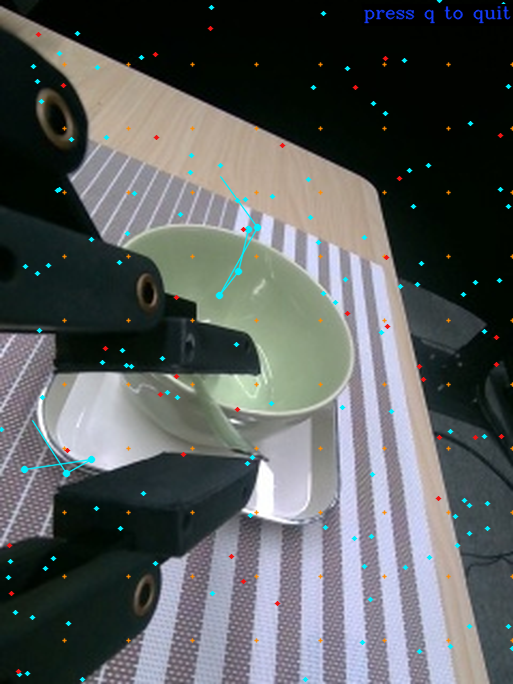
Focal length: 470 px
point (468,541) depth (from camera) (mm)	1175
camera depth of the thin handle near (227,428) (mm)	186
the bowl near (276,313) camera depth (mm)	270
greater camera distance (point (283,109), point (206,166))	point (283,109)
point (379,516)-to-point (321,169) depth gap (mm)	306
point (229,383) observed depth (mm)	259
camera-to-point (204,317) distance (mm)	275
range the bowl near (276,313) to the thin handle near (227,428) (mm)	101
